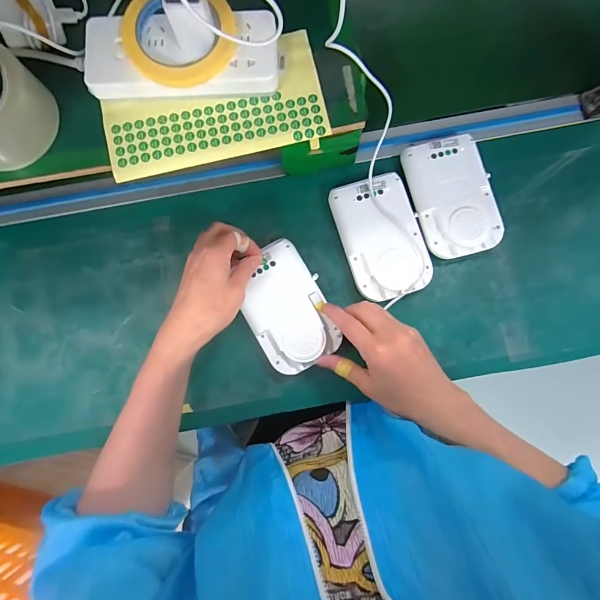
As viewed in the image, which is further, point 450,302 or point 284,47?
point 450,302

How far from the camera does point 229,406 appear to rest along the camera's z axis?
44.5cm

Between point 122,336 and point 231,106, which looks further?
point 122,336

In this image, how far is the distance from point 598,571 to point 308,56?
0.47 meters

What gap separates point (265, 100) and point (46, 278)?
0.36 meters

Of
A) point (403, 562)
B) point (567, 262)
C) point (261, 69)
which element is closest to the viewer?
point (403, 562)

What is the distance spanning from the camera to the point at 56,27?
1.161ft

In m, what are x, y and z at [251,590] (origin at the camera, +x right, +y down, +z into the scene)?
(-0.032, 0.193, 0.237)

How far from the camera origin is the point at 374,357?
14.18 inches

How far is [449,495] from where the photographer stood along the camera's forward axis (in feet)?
0.87

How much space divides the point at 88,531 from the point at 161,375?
15.1cm

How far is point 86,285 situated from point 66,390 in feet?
0.43

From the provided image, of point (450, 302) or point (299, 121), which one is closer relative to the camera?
point (299, 121)

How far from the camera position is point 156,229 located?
46.8 centimetres

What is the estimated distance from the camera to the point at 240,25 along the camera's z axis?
0.34 metres

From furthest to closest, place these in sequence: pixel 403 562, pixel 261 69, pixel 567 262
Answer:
pixel 567 262, pixel 261 69, pixel 403 562

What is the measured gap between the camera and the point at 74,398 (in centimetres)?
44.1

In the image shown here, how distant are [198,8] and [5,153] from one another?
0.23 m

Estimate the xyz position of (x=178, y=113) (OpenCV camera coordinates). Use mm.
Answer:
(-125, -191, 367)

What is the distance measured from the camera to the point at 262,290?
430 millimetres

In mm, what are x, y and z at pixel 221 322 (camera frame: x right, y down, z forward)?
(-78, 22, 356)

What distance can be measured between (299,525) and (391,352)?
16.9 cm

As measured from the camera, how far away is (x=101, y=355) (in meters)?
0.45
